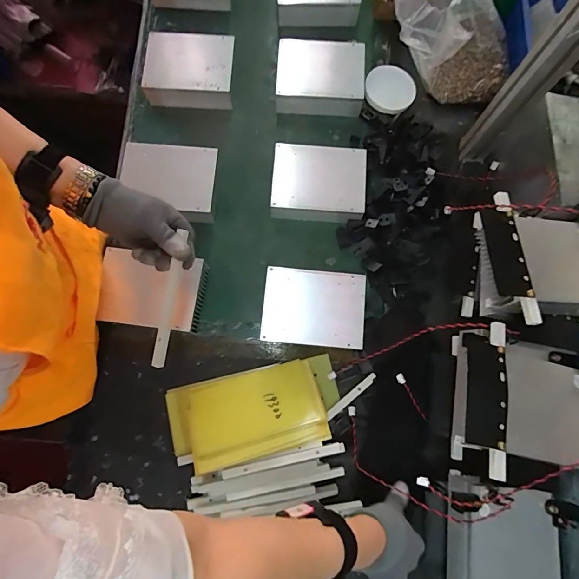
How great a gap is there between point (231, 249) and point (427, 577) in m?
0.60

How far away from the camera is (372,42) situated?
77.0cm

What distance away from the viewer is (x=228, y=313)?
0.62m

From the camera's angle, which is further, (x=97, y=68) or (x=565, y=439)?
(x=97, y=68)

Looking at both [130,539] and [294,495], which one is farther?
[294,495]

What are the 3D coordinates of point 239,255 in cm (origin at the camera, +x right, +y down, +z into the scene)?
(-9.2, -6.2, 65.2)

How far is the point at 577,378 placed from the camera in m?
0.46

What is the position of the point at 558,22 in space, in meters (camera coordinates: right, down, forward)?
(0.332, -0.330, 0.443)

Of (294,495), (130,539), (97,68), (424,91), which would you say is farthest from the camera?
(97,68)

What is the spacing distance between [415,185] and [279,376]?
1.369 feet

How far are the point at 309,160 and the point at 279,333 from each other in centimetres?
31.4

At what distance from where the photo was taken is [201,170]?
0.64 meters

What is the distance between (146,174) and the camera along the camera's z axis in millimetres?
626

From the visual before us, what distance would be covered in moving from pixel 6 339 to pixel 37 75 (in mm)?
1504

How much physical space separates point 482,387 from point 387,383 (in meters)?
0.17

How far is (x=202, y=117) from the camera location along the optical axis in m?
0.73

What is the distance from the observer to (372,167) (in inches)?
27.06

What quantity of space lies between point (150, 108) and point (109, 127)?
61.2cm

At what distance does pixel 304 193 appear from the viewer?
0.62 m

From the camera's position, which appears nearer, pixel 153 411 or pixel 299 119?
pixel 153 411

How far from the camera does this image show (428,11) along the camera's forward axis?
60.1 cm

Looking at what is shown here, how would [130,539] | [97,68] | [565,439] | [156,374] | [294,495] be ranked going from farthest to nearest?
1. [97,68]
2. [156,374]
3. [294,495]
4. [565,439]
5. [130,539]

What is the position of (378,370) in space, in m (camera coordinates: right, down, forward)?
(0.144, 0.132, 0.586)
